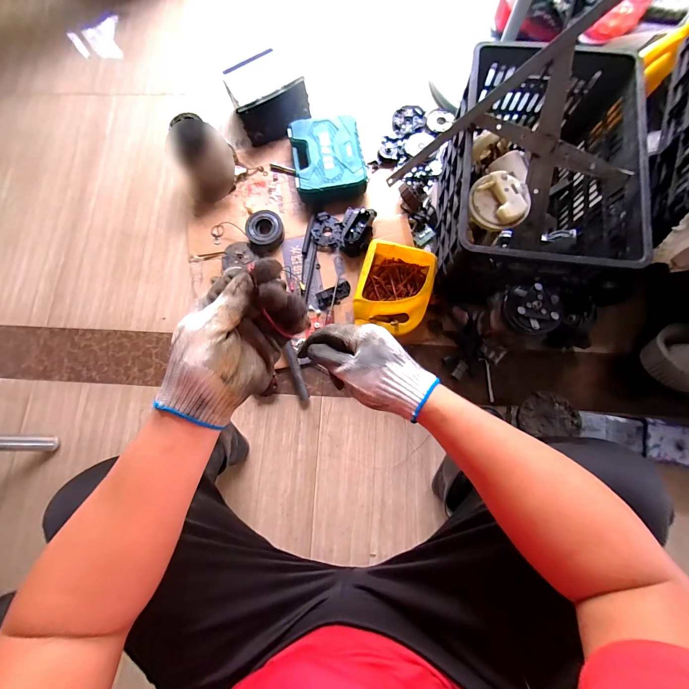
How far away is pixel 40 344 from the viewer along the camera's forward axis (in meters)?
0.91

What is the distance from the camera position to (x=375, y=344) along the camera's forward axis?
0.31 metres

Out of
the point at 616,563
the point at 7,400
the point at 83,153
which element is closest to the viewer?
the point at 616,563

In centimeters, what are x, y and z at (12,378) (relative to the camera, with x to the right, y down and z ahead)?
(-92.1, 9.6, 87.5)

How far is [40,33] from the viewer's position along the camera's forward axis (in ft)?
4.13

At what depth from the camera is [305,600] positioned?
419 millimetres

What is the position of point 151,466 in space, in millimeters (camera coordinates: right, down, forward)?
(-161, 102, 264)

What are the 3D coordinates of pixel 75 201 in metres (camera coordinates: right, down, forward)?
(-0.873, -0.464, 1.024)

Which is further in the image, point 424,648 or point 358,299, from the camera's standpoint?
point 358,299

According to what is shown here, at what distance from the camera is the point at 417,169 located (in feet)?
2.96

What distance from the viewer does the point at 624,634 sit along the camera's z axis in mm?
218

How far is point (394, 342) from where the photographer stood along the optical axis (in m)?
0.33

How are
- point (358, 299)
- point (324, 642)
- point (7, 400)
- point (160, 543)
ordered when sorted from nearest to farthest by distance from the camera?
1. point (160, 543)
2. point (324, 642)
3. point (358, 299)
4. point (7, 400)

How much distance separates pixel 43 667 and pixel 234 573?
0.675 feet

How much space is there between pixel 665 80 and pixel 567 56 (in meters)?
0.44

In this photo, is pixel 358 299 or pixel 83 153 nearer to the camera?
pixel 358 299

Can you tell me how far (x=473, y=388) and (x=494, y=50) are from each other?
2.497 feet

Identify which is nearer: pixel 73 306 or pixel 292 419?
pixel 292 419

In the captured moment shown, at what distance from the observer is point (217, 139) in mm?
909

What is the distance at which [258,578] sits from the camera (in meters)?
0.41

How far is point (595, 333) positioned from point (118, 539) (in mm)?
1039

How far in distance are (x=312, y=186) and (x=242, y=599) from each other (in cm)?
89.9

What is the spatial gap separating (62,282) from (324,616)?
1127 millimetres
